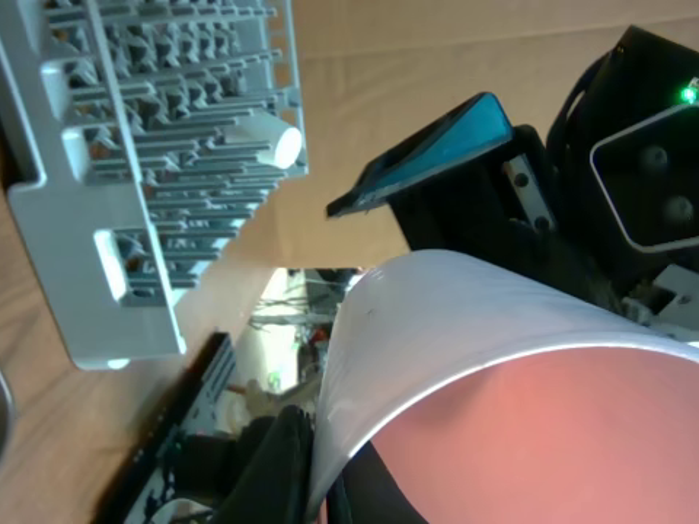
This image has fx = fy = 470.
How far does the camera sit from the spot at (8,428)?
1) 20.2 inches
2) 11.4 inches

2)

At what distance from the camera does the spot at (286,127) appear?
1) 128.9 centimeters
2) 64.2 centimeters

2)

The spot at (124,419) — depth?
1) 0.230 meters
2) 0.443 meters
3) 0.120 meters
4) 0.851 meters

2)

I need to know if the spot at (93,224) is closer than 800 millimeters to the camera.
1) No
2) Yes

2)

